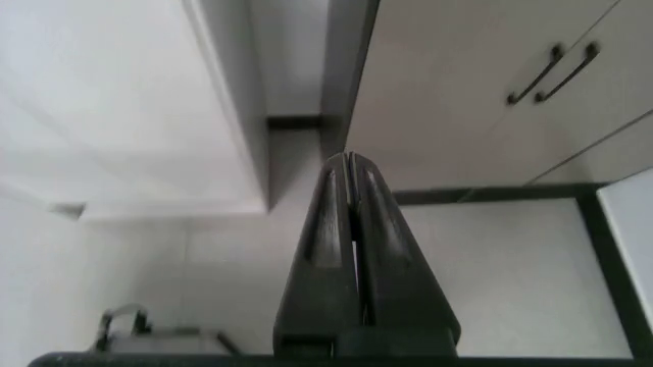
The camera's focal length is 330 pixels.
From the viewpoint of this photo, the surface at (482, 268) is 1.073 metres away.
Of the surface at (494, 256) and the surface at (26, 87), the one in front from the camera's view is the surface at (26, 87).
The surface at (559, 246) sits 1.127 metres from the camera.
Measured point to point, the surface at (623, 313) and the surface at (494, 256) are 0.460 metres apart.
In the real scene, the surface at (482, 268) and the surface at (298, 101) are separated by 0.789 metres, point to point.
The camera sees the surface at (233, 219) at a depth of 1.032 metres.
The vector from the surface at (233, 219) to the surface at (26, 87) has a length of 0.623 metres.
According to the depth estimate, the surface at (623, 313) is 1.094 metres from the camera.
